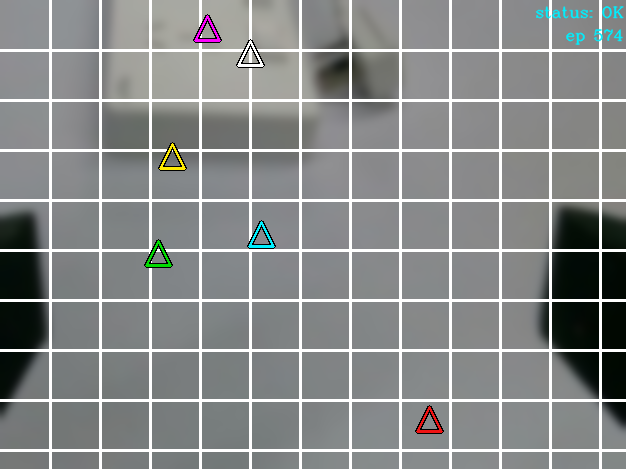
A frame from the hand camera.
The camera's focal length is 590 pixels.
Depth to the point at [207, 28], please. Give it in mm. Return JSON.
{"estimate_mm": 254}
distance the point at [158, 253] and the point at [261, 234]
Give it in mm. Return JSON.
{"estimate_mm": 39}
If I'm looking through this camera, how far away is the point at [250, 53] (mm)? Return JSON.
{"estimate_mm": 251}
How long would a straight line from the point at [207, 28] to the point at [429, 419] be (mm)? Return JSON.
{"estimate_mm": 181}
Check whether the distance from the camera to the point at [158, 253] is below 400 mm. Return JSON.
{"estimate": true}
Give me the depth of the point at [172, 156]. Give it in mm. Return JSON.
{"estimate_mm": 232}
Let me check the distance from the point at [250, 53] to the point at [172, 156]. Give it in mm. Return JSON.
{"estimate_mm": 59}
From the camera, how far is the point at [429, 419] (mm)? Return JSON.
{"estimate_mm": 190}
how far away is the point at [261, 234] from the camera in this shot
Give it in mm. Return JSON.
{"estimate_mm": 220}
